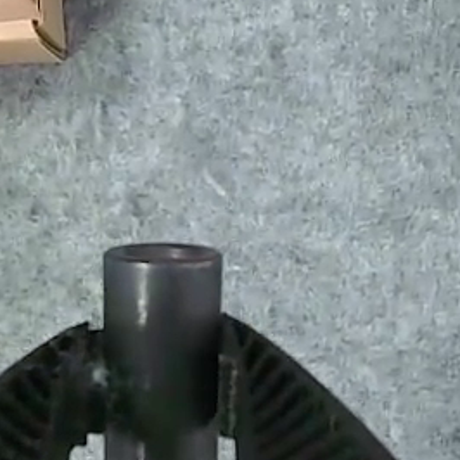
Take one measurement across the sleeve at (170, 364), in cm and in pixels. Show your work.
Actual span ≈ 1.8 cm
Endpoints: (104, 364), (218, 364)
Span in the image = 218 - 104 = 114 px
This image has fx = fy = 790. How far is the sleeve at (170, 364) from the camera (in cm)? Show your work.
Distance from the camera = focal length * actual span / span in the image = 790 * 1.8 / 114 = 12.5 cm
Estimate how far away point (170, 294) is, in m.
0.122
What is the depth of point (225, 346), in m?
0.129
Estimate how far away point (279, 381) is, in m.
0.118
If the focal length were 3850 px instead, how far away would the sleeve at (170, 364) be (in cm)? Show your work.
Distance from the camera = focal length * actual span / span in the image = 3850 * 1.8 / 114 = 60.8 cm
